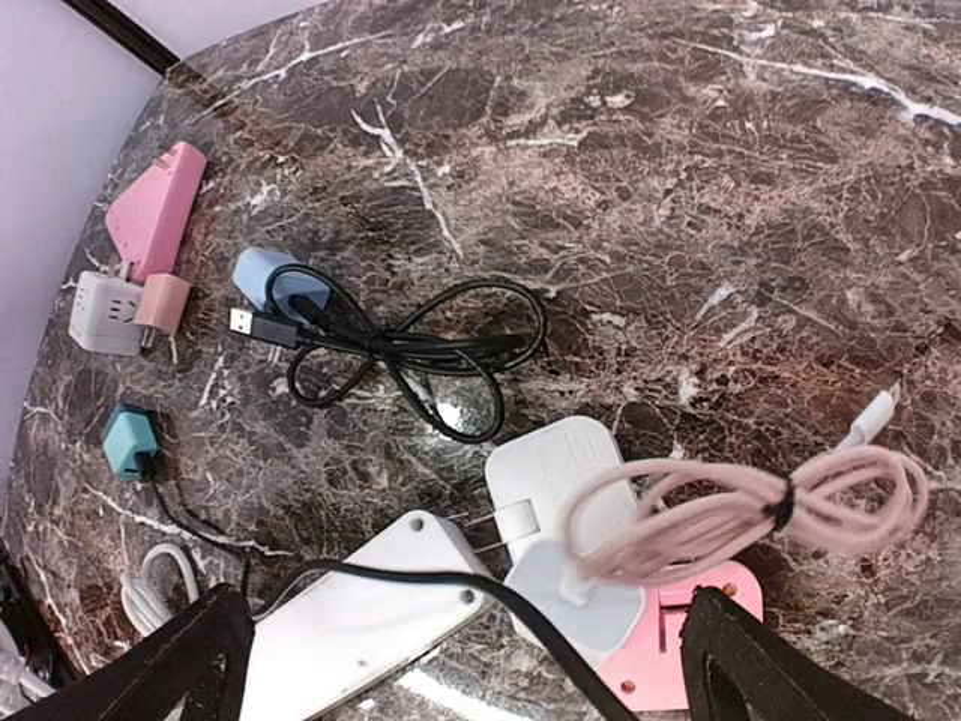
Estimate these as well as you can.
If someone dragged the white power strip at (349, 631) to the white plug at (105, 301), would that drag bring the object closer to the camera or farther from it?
farther
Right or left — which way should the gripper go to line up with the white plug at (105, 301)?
left
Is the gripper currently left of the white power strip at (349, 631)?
no
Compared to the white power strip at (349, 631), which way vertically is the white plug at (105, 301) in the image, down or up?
up
